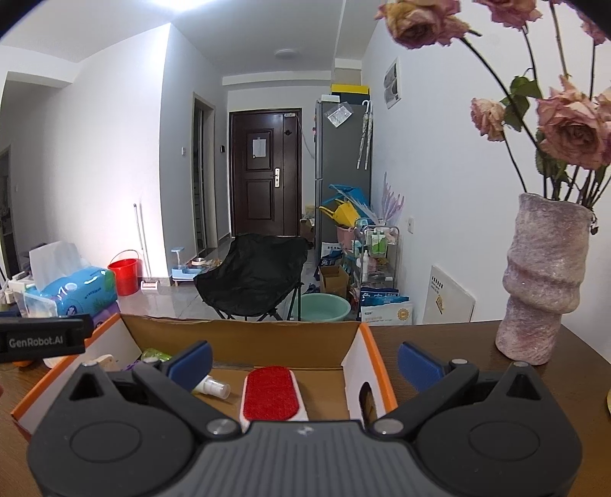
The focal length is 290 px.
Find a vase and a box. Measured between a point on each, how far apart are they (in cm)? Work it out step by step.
Vase: at (548, 250), depth ≈ 26.6 cm
Box: at (334, 278), depth ≈ 215.6 cm
Gap across the image ≈ 11.2 cm
Depth gap = 215.6 - 26.6 = 189.0 cm
Straight-line distance = √(gap across the image² + depth gap²) = √(11.2² + 189.0²) = 189.3 cm
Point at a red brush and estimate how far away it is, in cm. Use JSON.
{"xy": [270, 395], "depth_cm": 24.0}
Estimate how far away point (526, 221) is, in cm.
29.7
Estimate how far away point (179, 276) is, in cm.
256.1
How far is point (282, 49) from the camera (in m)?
2.778
